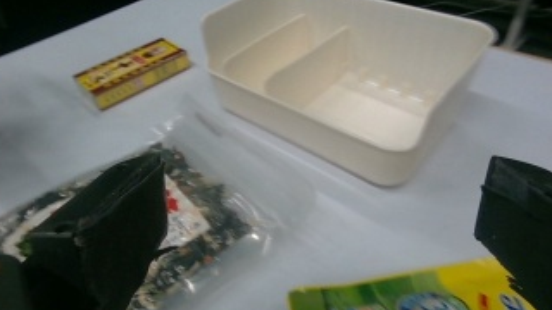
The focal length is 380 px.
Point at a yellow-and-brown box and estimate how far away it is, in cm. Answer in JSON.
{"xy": [118, 78], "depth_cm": 41.6}
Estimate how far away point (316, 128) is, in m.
0.304
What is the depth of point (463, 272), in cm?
23.3
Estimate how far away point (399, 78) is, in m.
0.382
